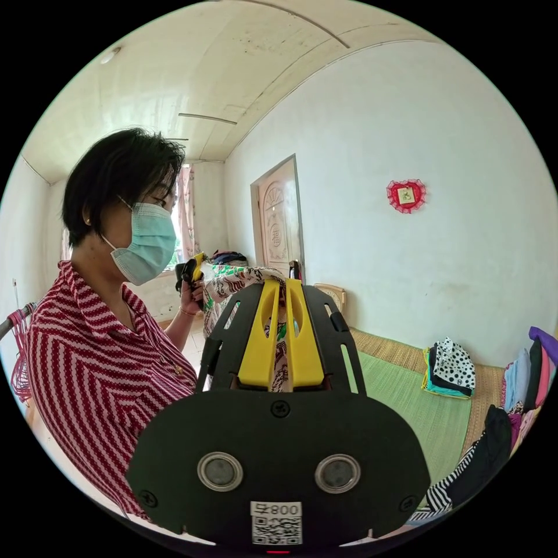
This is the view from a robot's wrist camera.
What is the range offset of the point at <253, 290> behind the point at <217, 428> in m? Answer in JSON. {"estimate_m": 0.067}
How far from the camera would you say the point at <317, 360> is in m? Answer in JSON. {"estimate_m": 0.067}
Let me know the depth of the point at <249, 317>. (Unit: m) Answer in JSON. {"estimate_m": 0.085}
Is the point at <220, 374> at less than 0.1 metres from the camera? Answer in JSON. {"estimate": true}
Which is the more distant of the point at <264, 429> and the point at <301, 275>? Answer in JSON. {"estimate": "point at <301, 275>"}
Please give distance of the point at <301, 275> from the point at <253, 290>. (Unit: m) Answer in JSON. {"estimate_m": 1.893}
